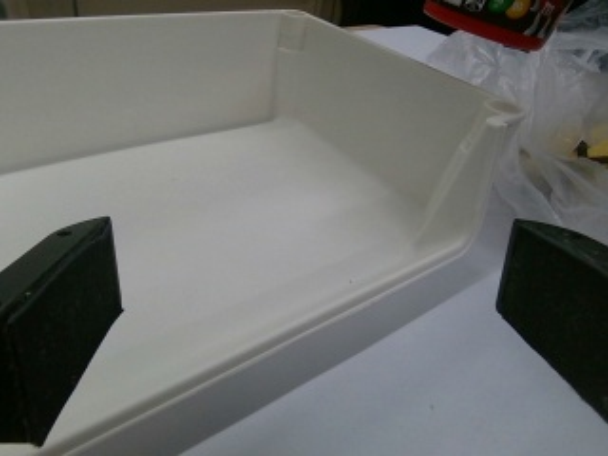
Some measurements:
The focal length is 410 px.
Query: Would you say pixel (118,335) sits under 20 cm away from the camera?
Result: yes
Query: distance camera pixel (35,67)
I need it in centimeters. Tell me briefly.
Result: The camera sees pixel (35,67) at a depth of 22.0 cm.
Query: Let me know the depth of pixel (244,118). I need it in centimeters. Tell me briefly.
Result: The depth at pixel (244,118) is 32.2 cm.
Query: Which has the lower depth value, pixel (270,394) or pixel (37,303)? Use a full sentence.
Result: When pixel (270,394) and pixel (37,303) are compared by distance to the camera, the closer is pixel (37,303).
Query: Depth ordering question: pixel (4,358) in front of pixel (192,225) relative to the camera?
Result: yes
Query: Not the pixel distance, the real one: how far is pixel (37,303) from pixel (244,118) (centimeters)? Tell me briefly.
Result: The Euclidean distance from pixel (37,303) to pixel (244,118) measures 27.8 cm.
